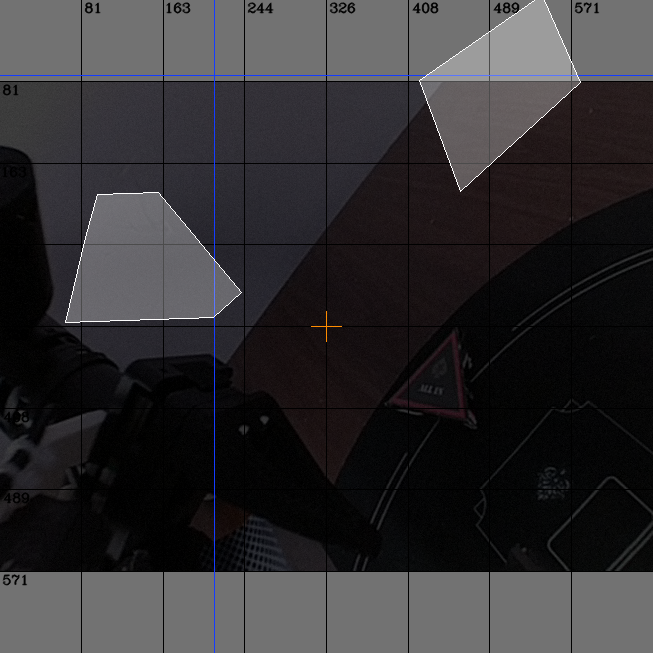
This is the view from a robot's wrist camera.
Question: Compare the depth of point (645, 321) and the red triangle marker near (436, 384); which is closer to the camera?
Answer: point (645, 321)

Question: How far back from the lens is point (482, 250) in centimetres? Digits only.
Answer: 32.7

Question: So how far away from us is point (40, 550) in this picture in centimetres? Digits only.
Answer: 8.8

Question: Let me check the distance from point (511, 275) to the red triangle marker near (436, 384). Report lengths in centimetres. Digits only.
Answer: 8.8

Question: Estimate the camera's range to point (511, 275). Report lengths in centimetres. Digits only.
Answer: 29.3

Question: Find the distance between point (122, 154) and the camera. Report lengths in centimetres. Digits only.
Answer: 46.5

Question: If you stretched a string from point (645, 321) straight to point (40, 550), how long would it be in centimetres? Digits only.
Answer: 26.6

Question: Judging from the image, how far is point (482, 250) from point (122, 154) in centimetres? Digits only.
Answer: 38.4

